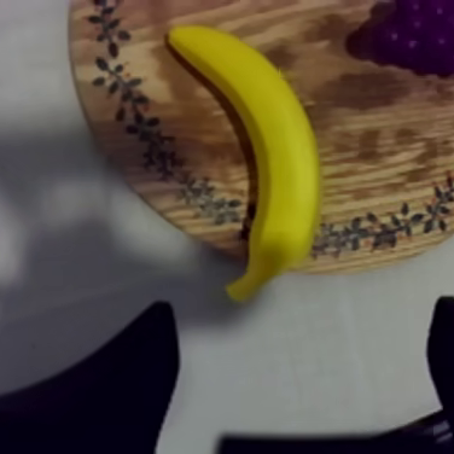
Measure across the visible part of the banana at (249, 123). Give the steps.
Physical span ≈ 14.3 cm
Endpoints: (229, 34), (283, 271)
Span in pixels = sqrt((283 - 229)^2 + (271 - 34)^2) = 243 px
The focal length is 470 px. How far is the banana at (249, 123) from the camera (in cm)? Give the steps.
Depth = focal length * physical span / span in pixels = 470 * 14.3 / 243 = 27.7 cm
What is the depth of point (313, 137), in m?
0.263
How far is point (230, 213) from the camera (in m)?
0.278
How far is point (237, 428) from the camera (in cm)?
29.7
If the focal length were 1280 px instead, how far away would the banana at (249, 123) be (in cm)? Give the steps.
Depth = focal length * physical span / span in pixels = 1280 * 14.3 / 243 = 75.3 cm
